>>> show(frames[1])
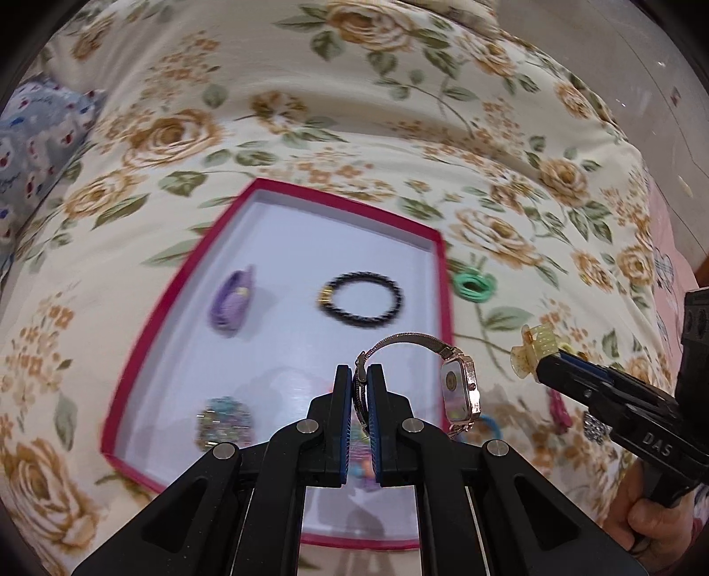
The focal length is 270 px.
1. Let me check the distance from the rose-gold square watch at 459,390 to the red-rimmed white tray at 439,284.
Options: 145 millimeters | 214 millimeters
145 millimeters
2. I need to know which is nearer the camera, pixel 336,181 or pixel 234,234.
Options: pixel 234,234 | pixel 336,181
pixel 234,234
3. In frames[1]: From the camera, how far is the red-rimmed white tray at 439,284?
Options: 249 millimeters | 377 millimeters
249 millimeters
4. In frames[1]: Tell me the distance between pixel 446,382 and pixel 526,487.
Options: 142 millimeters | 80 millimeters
80 millimeters
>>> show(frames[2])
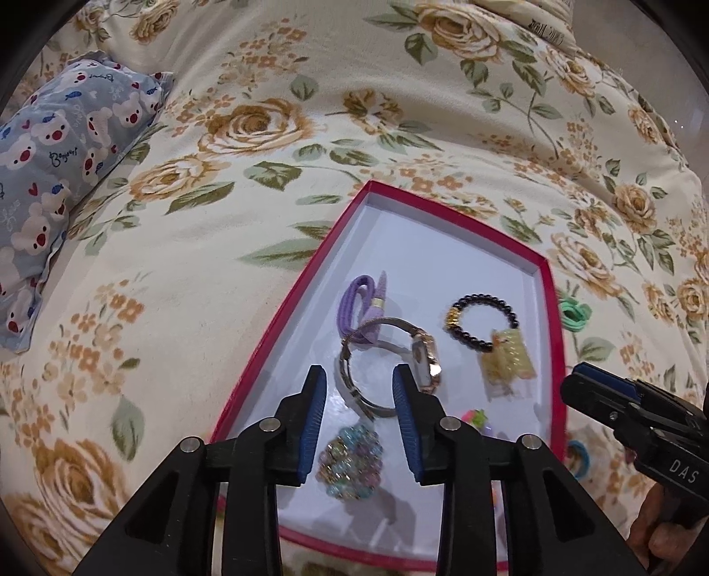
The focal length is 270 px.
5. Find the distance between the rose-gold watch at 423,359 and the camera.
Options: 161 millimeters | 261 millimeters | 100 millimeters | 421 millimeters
161 millimeters
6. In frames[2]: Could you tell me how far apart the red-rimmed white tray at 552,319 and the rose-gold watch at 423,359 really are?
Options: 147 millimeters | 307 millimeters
147 millimeters
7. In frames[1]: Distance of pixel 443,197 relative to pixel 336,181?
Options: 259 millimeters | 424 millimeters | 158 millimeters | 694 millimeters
158 millimeters
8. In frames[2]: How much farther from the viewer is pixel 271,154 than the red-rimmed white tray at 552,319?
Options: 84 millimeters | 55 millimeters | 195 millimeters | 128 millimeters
128 millimeters
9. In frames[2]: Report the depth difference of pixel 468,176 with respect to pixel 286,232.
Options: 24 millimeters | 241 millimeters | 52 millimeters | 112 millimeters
112 millimeters
